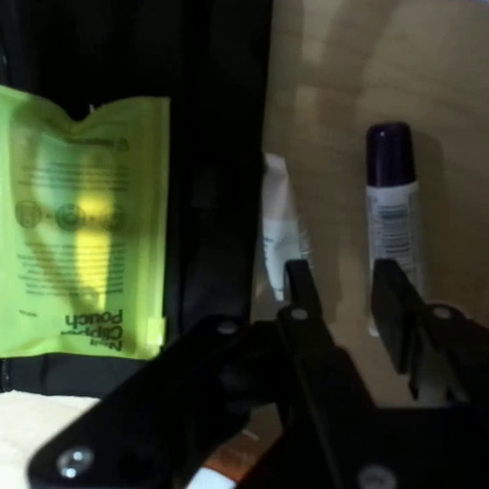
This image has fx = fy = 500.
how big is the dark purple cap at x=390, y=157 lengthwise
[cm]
2.3 centimetres.
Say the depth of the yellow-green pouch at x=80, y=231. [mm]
173 millimetres.
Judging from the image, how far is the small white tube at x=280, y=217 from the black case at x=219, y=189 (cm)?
2.6 centimetres.
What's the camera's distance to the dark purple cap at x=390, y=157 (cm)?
17.7 centimetres.
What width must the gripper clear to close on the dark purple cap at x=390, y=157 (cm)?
1.6 centimetres.
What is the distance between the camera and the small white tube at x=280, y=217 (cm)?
19.5 centimetres.
